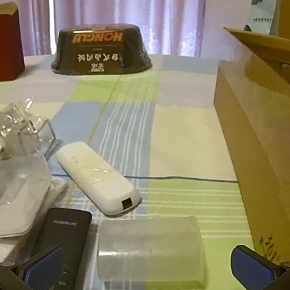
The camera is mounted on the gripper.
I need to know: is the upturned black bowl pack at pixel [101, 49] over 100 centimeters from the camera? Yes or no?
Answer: No
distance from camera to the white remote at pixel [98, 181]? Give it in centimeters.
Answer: 25.0 centimeters, roughly.
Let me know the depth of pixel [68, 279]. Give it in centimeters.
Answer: Depth: 16.3 centimeters.
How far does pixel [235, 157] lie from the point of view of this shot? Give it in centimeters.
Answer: The camera is 29.3 centimeters from pixel [235, 157].
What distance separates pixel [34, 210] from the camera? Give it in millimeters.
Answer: Roughly 200 millimeters from the viewpoint.
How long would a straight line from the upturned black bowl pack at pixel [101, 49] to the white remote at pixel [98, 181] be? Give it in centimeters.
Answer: Straight line: 34.2 centimeters.
